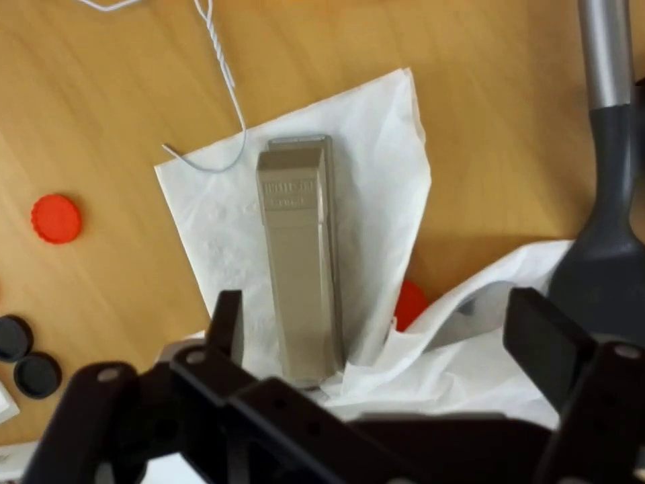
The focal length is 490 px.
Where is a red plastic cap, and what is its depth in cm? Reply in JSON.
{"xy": [56, 219], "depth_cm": 31.9}
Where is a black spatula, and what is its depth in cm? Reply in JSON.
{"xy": [617, 269], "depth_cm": 27.1}
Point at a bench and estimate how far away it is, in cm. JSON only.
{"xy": [106, 101], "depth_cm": 30.6}
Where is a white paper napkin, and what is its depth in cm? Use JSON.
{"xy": [379, 194], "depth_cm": 27.5}
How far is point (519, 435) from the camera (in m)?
0.091
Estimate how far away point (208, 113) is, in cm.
29.8
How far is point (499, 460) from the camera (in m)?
0.085
